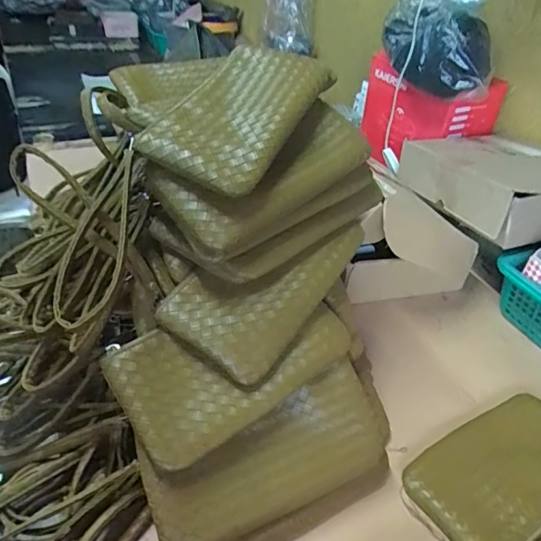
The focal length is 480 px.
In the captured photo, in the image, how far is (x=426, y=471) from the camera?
0.47 meters

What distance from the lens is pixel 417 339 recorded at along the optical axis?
626 mm

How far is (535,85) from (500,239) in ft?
1.23

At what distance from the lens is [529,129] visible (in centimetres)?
87.4

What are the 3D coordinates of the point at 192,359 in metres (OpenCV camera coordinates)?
(-0.067, 0.077, 0.417)

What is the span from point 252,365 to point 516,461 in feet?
0.96

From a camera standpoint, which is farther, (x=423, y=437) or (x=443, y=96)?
(x=443, y=96)

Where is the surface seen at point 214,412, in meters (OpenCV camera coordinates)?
(-0.046, 0.118, 0.399)

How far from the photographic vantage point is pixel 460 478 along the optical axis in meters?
0.46

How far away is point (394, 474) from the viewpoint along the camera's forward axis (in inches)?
18.70

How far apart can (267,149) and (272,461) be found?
0.27m

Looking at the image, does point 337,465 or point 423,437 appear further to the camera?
point 423,437

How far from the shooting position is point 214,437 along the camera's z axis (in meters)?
0.39

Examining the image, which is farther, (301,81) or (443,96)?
(443,96)

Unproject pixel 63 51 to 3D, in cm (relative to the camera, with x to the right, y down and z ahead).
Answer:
(-70.3, -74.2, 164.0)

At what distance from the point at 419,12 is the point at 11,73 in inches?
46.40

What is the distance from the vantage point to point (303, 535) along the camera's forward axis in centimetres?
42.1

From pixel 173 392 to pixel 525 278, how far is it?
0.48 meters

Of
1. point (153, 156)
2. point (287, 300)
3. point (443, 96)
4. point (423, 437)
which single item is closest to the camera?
point (153, 156)

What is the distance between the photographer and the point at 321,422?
44.2cm

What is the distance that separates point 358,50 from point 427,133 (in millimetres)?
515

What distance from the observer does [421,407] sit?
552 mm

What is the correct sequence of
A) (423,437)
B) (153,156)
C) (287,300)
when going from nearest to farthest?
(153,156) → (287,300) → (423,437)
